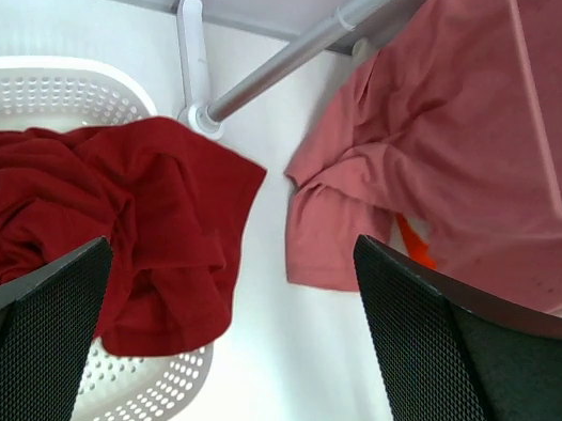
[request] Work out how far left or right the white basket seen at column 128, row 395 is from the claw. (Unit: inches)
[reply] Left 4.1 in.
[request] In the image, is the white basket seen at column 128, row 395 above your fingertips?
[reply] No.
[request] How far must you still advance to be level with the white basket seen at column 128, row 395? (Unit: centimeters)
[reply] 2.9 cm.
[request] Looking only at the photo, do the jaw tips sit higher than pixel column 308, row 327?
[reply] Yes.
